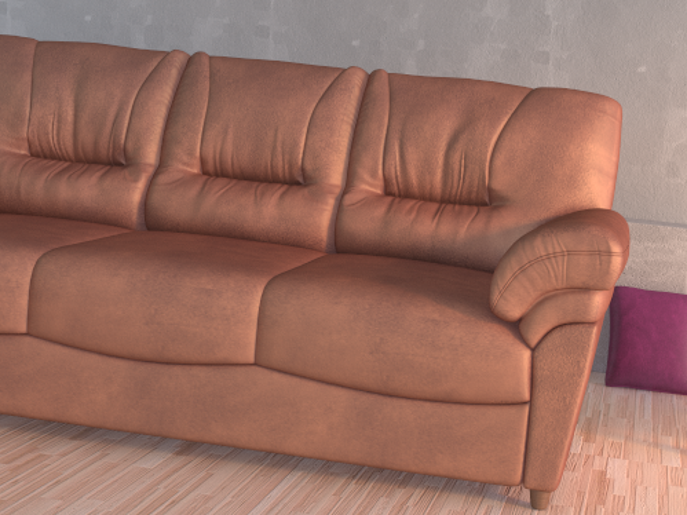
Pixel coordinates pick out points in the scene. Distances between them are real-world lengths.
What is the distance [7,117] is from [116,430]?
1.20 m

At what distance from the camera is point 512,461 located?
2730 millimetres

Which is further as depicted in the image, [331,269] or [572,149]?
[572,149]

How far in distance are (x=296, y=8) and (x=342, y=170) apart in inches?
49.4

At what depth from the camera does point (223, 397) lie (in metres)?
2.88

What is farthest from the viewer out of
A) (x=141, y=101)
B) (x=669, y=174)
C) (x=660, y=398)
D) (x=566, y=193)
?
(x=669, y=174)

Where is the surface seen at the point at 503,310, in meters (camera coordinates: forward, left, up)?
(2.69, -0.35, -0.12)

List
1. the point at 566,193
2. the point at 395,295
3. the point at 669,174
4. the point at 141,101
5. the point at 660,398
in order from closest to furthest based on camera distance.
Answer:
the point at 395,295
the point at 566,193
the point at 141,101
the point at 660,398
the point at 669,174

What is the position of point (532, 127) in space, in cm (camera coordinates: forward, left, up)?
(337, -53, 36)

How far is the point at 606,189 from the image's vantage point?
11.0 feet

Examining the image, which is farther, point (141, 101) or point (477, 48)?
point (477, 48)

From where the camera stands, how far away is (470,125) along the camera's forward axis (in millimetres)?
3400

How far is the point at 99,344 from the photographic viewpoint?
293 cm

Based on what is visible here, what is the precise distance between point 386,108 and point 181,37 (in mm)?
1430

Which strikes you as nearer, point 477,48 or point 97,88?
point 97,88

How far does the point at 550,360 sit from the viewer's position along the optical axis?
2.68 m

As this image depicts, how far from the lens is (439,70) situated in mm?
4418

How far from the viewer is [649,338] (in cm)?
401

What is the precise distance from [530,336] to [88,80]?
1683 mm

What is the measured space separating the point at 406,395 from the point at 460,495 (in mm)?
269

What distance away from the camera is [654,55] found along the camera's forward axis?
4218 millimetres

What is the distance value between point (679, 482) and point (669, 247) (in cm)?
127

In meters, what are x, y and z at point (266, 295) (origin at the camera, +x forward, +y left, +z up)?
(2.85, 0.17, -0.09)
